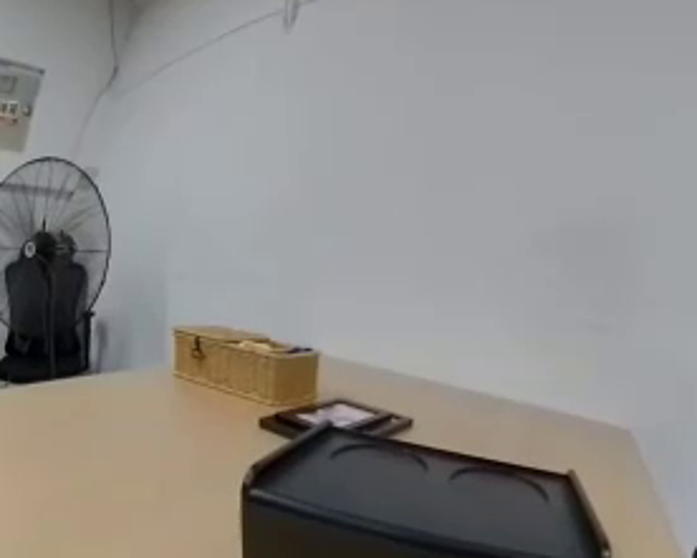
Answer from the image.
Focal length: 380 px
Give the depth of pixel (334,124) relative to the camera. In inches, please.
53.4 in

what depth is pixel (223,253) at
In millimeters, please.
1600 mm

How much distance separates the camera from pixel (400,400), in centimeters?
76.5 cm

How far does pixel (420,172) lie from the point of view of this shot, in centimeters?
114.2 cm

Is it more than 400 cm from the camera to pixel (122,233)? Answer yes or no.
no

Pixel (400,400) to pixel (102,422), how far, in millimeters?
541 mm

